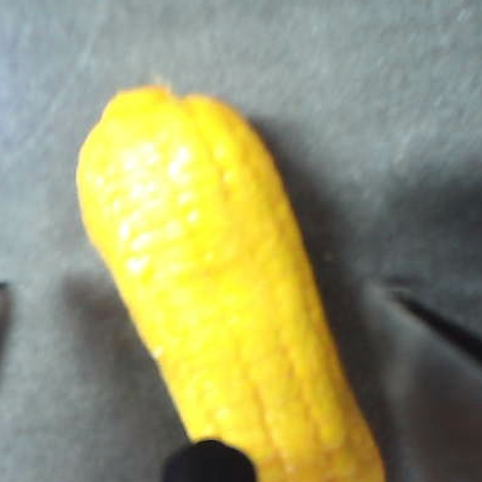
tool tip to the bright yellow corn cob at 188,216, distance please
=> 0.033 metres in a straight line.
